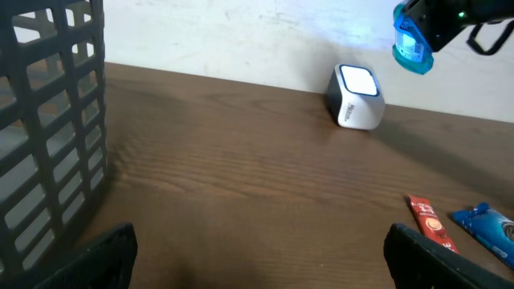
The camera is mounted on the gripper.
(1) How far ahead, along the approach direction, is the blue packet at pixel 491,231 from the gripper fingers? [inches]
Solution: Something like 6.3 inches.
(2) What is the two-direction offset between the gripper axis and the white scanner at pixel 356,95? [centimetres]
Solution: Go 17.9 centimetres right and 5.7 centimetres down.
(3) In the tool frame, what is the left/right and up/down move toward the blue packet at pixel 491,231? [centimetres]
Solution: Move 27.8 centimetres right and 15.5 centimetres down.
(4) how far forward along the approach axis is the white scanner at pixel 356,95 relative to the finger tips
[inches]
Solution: About 15.7 inches, forward only.
